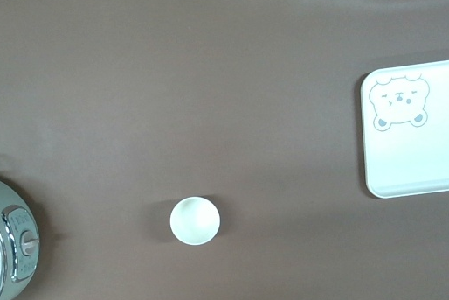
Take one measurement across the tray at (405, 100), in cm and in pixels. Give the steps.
Physical span ≈ 21.9 cm
Edges: (405, 66), (413, 193)
Apparent span = √((413 - 405)² + (193 - 66)²) = 127 px
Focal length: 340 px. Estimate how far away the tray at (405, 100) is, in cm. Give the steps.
Distance from the camera = focal length × physical span / apparent span = 340 × 21.9 / 127 = 58.6 cm
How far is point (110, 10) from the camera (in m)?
0.58
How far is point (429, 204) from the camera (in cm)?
60.3
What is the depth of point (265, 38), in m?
0.58
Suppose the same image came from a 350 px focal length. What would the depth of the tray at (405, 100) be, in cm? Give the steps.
Distance from the camera = focal length × physical span / apparent span = 350 × 21.9 / 127 = 60.4 cm
